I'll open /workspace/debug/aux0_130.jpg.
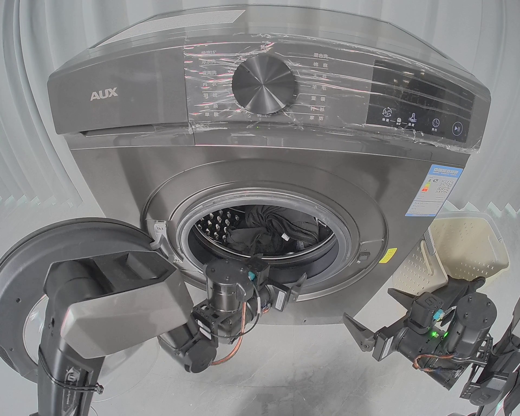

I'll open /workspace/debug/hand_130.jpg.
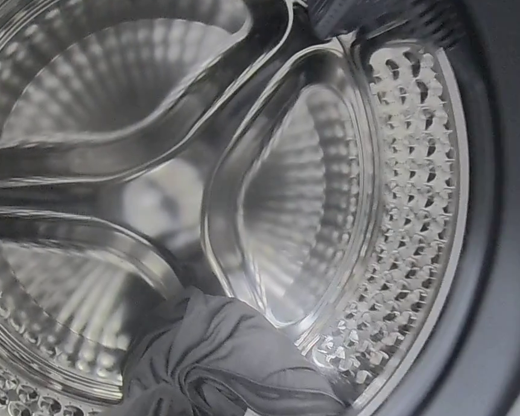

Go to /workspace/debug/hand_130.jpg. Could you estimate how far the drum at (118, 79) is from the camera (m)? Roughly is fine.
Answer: about 0.30 m
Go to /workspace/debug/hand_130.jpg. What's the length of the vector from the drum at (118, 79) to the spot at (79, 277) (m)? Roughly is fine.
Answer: about 0.20 m
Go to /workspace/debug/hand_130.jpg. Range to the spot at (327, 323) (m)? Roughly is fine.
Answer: about 0.37 m
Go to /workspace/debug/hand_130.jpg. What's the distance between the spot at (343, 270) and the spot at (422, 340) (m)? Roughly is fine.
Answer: about 0.22 m
